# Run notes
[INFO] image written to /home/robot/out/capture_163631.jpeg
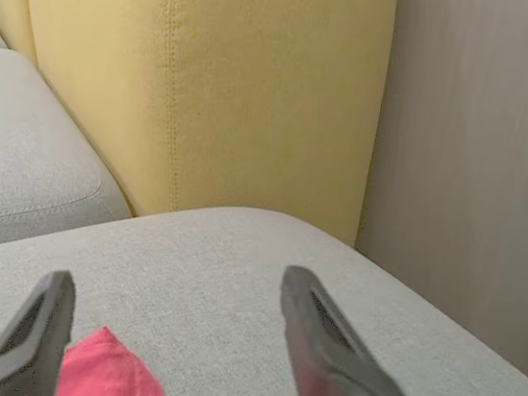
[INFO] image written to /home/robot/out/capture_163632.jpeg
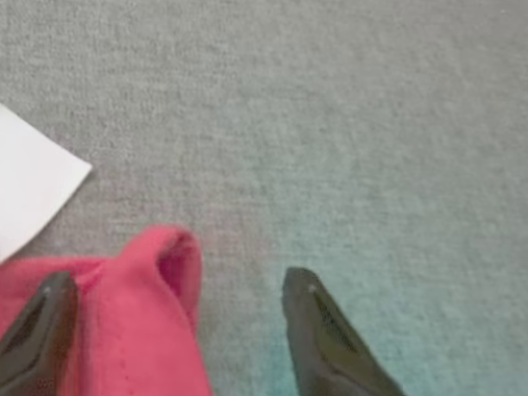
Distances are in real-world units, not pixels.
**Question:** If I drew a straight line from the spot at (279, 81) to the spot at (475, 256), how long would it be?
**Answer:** approx. 7 cm

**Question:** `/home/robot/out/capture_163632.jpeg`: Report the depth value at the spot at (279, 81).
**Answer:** approx. 15 cm

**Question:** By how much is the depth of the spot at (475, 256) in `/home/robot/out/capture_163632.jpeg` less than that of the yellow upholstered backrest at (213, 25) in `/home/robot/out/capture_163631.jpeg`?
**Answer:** 39 cm

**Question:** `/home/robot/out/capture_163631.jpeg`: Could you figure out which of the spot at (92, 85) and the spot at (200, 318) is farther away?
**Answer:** the spot at (92, 85)

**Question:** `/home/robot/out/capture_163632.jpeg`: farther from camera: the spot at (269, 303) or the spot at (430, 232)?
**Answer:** the spot at (430, 232)

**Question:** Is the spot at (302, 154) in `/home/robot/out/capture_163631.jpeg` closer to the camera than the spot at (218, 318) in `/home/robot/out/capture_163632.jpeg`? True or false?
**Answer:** false

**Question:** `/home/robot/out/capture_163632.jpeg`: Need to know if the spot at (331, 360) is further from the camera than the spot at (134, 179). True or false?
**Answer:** false

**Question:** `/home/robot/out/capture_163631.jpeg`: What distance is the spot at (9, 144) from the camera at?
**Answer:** approx. 65 cm

